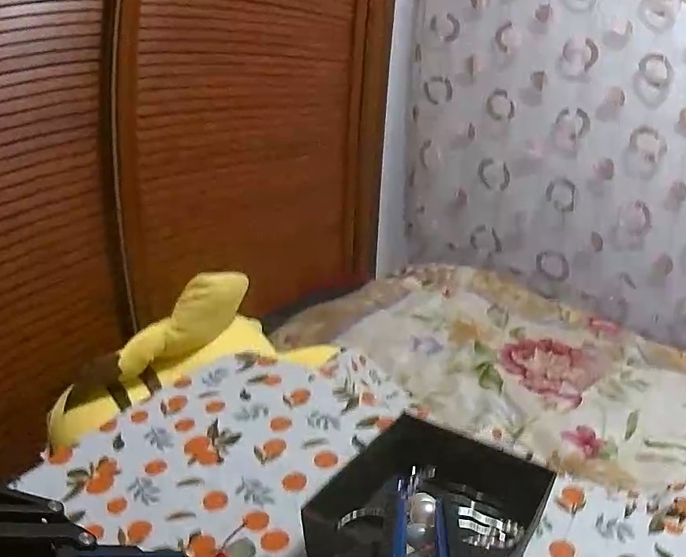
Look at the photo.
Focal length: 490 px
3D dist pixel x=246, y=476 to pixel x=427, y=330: 34 inches
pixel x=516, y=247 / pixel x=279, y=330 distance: 55 inches
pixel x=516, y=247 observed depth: 84 inches
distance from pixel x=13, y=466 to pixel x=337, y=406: 30 inches
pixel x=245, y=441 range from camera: 16 inches
